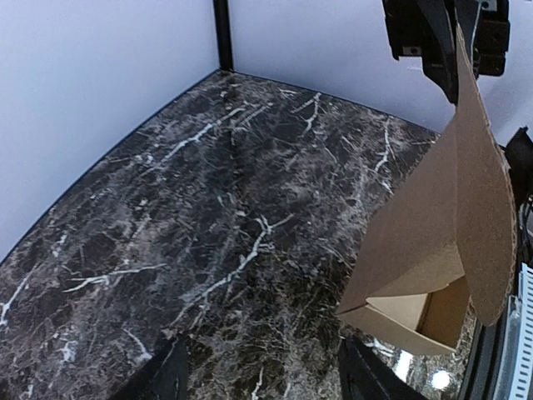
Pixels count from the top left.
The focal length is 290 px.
- Counting everything to the gripper's left as seen by the camera, is the small bright glare near [441, 378] one of the things counted?
- no
- Which side of the image is free of the small bright glare near [441, 378], right or left?
- left
